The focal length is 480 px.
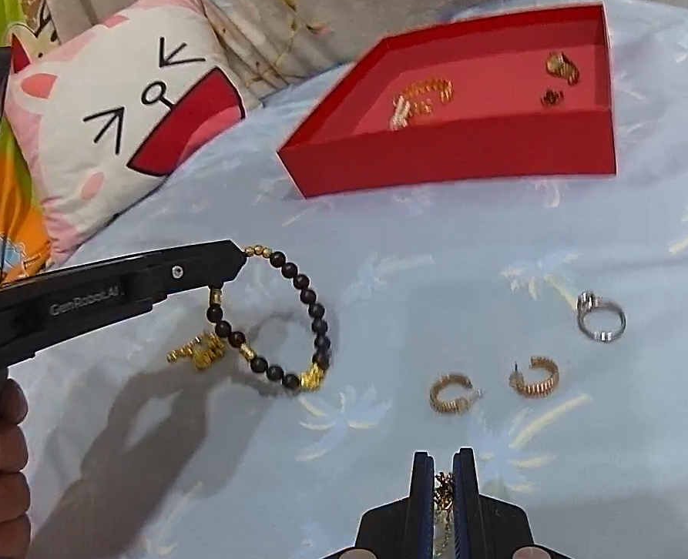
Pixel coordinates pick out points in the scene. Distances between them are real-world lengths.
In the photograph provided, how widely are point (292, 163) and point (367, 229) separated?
98 millimetres

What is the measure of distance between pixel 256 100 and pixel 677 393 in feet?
2.275

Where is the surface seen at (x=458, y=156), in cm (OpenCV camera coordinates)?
(7.2, -8.2, 29.9)

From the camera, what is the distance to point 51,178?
57.9cm

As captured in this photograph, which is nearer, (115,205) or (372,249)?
(372,249)

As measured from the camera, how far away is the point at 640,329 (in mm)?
164

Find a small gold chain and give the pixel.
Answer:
[199, 353]

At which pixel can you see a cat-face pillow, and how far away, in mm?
(127, 125), 591 mm

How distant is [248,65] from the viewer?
0.737 m

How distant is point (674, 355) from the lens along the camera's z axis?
14.9cm

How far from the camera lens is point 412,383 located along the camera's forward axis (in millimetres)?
193

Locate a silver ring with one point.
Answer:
(600, 317)

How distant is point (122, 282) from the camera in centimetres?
14.7

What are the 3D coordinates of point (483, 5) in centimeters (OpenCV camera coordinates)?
(14.7, -34.0, 49.5)

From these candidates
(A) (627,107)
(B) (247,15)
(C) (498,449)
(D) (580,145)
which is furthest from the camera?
(B) (247,15)

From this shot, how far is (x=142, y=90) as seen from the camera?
59.4 centimetres

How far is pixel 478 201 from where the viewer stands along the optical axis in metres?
0.285

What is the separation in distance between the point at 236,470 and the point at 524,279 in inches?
6.27

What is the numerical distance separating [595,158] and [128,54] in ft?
2.087

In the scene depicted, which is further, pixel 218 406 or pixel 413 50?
pixel 413 50
